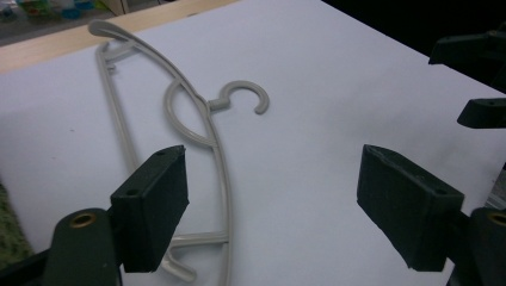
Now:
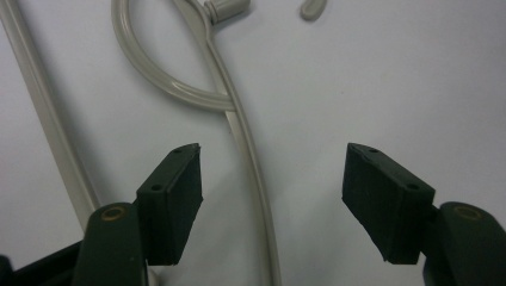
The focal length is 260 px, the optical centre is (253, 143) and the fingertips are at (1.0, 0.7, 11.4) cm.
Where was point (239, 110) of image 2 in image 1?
[220, 147]
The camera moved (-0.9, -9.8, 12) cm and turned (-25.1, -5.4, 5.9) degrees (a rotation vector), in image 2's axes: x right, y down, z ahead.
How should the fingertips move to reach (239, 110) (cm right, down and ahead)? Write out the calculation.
Match in image 1: (220, 147)
Lens distortion: small
Without the rotation = (220, 147) rotated by (25.1, 5.4, -5.9) degrees = (237, 29)
Shift in y = 29 - 110 = -81 px
Pixels from centre = 29 - 143 = -114 px
Depth = (focal length × move down - pixels from centre × move ahead) / shift = (260 × (-9.8) - (-114) × 12) / (-81) = (-2548 - (-1368)) / (-81) = -1180 / (-81) = 14.6 cm
Right of the camera = (x - centre x) × depth / focal length = (239 - 253) × 14.6 / 260 = -0.8 cm
Down from the camera = (y - centre y) × depth / focal length = (110 - 143) × 14.6 / 260 = -1.9 cm
Offset = (right, down, depth) - fingertips = (-0.8, -1.9, 14.6) - (1.0, 0.7, 11.4) = (-1.8, -2.6, 3.2) cm
Between the fingers? no
